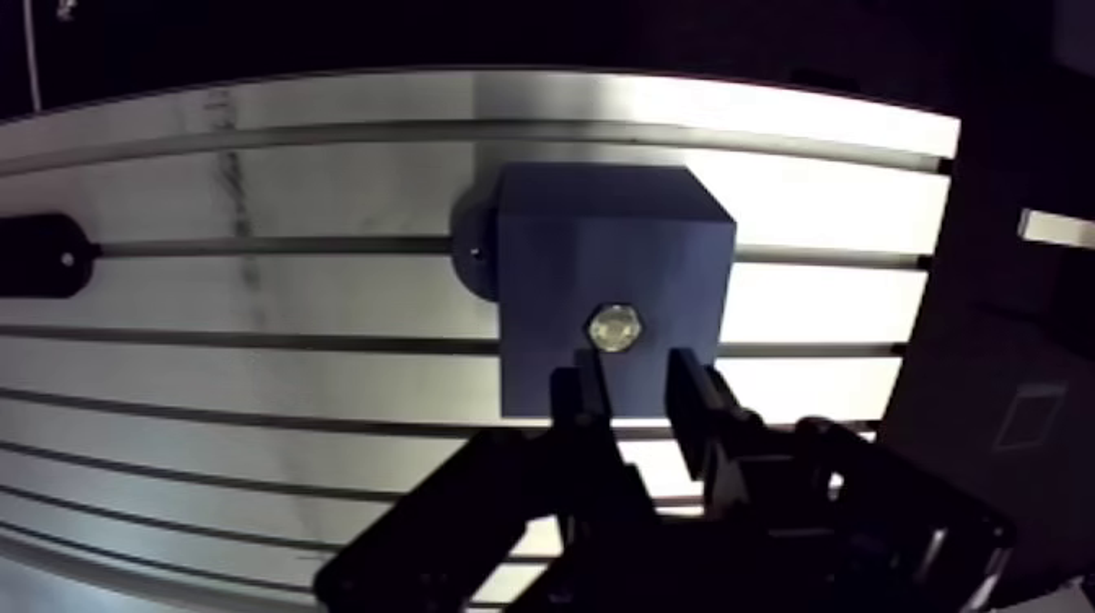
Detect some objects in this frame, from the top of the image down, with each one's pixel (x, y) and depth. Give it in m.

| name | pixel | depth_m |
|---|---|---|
| blue box | [576, 240] | 0.189 |
| metal hex nut | [611, 328] | 0.200 |

